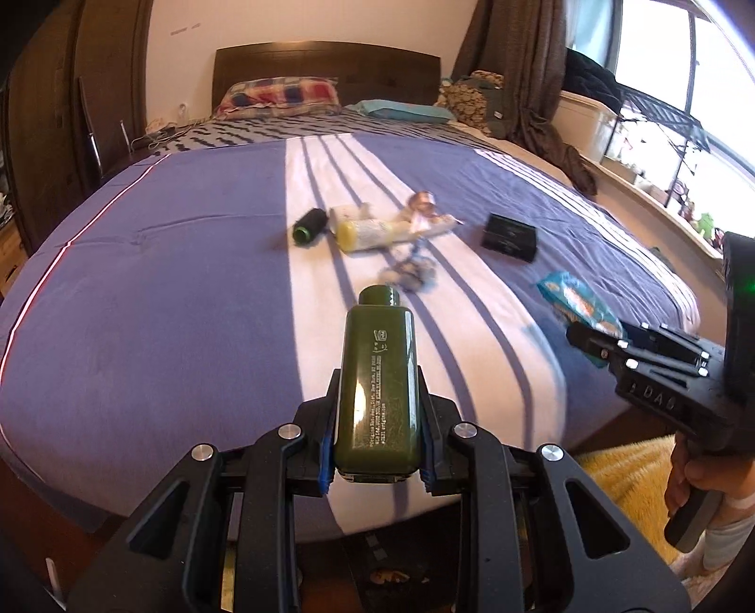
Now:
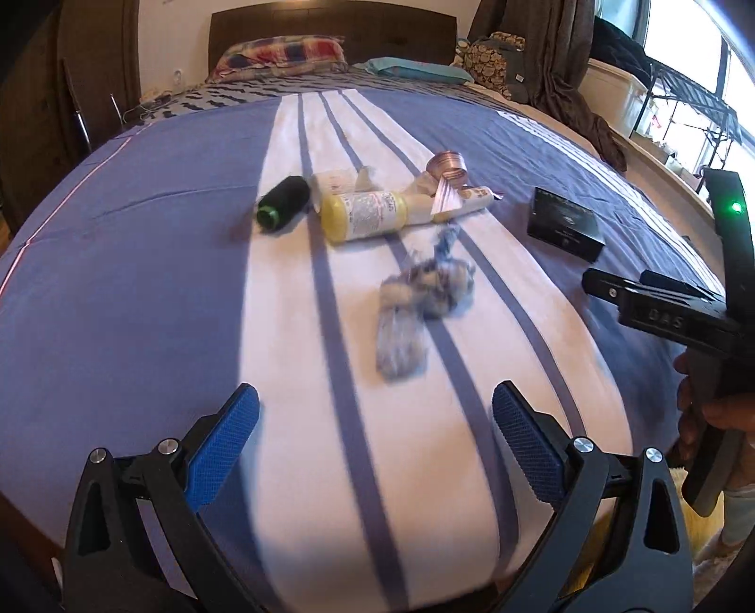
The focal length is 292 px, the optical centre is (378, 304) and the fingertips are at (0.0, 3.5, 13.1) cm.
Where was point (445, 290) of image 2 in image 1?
[417, 274]
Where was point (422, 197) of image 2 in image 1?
[404, 223]
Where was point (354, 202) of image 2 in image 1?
[360, 225]
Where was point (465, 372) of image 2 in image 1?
[436, 328]
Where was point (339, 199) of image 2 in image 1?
[351, 224]
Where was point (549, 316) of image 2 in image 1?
[492, 296]
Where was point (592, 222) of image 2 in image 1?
[531, 235]
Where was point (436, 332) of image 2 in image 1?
[413, 301]
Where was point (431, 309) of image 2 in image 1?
[408, 286]
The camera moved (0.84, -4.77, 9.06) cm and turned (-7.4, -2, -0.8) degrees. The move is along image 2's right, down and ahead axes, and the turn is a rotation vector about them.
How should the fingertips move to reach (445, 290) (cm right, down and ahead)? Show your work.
Same point in image 1: (417, 274)
Lens distortion: small
Without the rotation = (417, 274) rotated by (7.4, 2, 0.8) degrees = (429, 236)
Shift in y = 236 - 290 = -54 px
Pixels from centre = 236 - 304 = -68 px
Depth = (focal length · move down - pixels from centre · move ahead) / shift = (292 · (-4.77) - (-68) · 9.06) / (-54) = (-1392.84 - (-616.08)) / (-54) = -776.76 / (-54) = 14.4 cm
Right of the camera = (x - centre x) · depth / focal length = (445 - 378) · 14.4 / 292 = 3.3 cm
Down from the camera = (y - centre y) · depth / focal length = (290 - 304) · 14.4 / 292 = -0.7 cm
Offset = (right, down, depth) - fingertips = (3.3, -0.7, 14.4) - (0.0, 3.5, 13.1) = (3.3, -4.2, 1.3) cm
Between the fingers? no
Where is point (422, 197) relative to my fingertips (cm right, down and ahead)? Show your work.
Same point in image 1: (404, 223)
Lens distortion: too large to triangulate
Depth by eye ≈ 20.4 cm
Right of the camera ≈ 3.2 cm
Down from the camera ≈ -7.9 cm
Offset = (right, down, depth) - fingertips = (3.2, -7.9, 20.4) - (0.0, 3.5, 13.1) = (3.2, -11.4, 7.3) cm
Between the fingers? no
